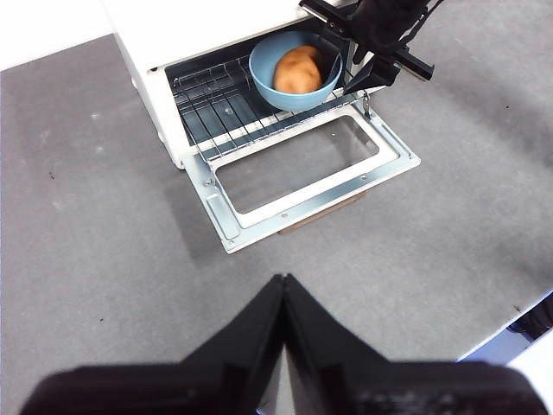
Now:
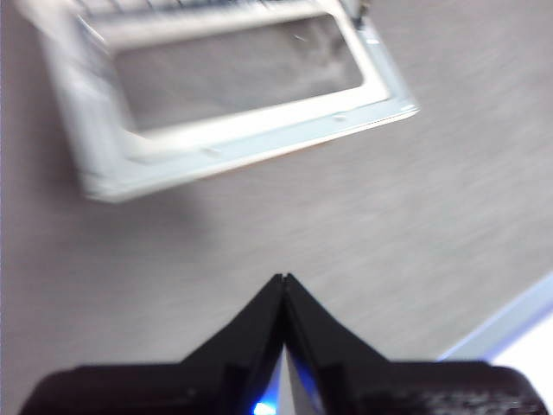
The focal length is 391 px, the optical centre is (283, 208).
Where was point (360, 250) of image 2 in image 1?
[402, 265]
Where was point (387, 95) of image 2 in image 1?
[396, 156]
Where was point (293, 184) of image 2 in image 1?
[343, 228]
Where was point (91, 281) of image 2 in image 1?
[223, 304]
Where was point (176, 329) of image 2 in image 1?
hidden
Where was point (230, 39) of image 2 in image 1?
[287, 146]
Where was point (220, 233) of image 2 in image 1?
[297, 266]
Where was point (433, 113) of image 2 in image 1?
[446, 159]
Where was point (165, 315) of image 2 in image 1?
hidden
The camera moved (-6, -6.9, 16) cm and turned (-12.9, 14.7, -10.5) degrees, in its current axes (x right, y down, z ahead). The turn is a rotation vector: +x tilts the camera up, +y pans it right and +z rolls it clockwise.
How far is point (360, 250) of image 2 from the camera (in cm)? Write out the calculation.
Match in image 1: (402, 265)
Lens distortion: small
Without the rotation = (402, 265) rotated by (12.9, -14.7, 10.5) degrees = (294, 187)
Parallax in x = 294 − 360 = -66 px
Pixels from centre = 294 − 283 = 11 px
Depth = (focal length × move right − pixels from centre × move ahead) ÷ parallax = (391 × (-6) − 11 × 16) ÷ (-66) = (-2346 − 176) ÷ (-66) = -2522 ÷ (-66) = 38.2 cm
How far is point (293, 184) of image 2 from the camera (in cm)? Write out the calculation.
Match in image 1: (343, 228)
Lens distortion: small
Without the rotation = (343, 228) rotated by (12.9, -14.7, 10.5) degrees = (246, 141)
Parallax in x = 246 − 293 = -47 px
Pixels from centre = 246 − 283 = -37 px
Depth = (focal length × move right − pixels from centre × move ahead) ÷ parallax = (391 × (-6) − (-37) × 16) ÷ (-47) = (-2346 − (-592)) ÷ (-47) = -1754 ÷ (-47) = 37.3 cm
